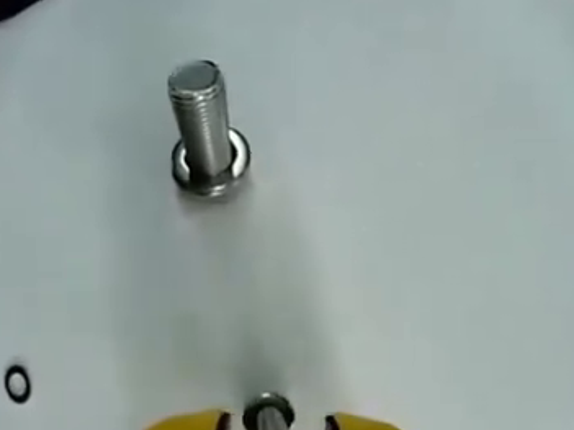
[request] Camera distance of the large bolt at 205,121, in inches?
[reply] 4.6 inches.
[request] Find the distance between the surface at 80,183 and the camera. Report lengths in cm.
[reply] 16.2 centimeters.
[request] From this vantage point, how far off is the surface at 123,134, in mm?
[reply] 177 millimeters.
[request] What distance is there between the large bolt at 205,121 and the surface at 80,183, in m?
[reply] 0.094 meters.
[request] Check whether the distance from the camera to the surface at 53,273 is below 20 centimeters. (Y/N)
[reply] Y.
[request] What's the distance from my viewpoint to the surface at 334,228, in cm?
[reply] 16.3 centimeters.
